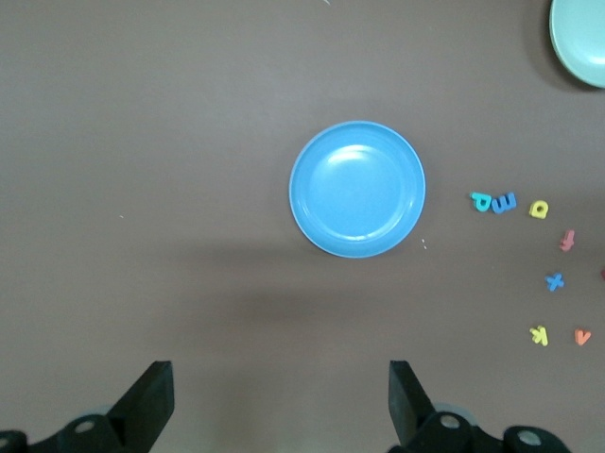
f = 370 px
1. 30 cm: is the point at [377, 405] farther than that from the camera?
yep
2. i need the depth for the point at [405, 176]
It's about 53.9 cm away.
3. Between the point at [246, 383] and the point at [230, 56], which is at greater depth?
That's the point at [246, 383].
4. How far off is the point at [533, 239] from whoever took this picture?
I'd say 57.8 cm.
5. What is the Euclidean distance between the point at [405, 176] and the point at [246, 383]?
The distance is about 42.0 cm.
6. Straight-line distance, the point at [123, 129] to the point at [572, 83]?
Roughly 65.9 cm.
